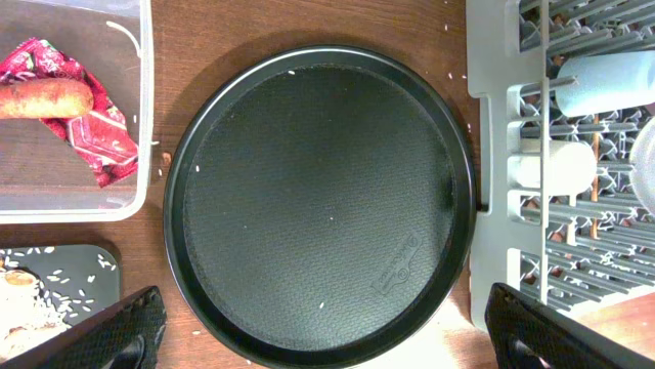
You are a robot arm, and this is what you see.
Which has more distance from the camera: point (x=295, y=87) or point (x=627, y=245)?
point (x=627, y=245)
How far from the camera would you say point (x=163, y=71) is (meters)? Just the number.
0.317
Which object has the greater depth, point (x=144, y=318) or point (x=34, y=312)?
point (x=34, y=312)
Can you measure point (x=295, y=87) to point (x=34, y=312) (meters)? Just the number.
0.318
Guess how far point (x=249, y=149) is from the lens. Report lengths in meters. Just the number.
0.345
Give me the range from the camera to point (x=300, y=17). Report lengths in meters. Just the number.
0.357
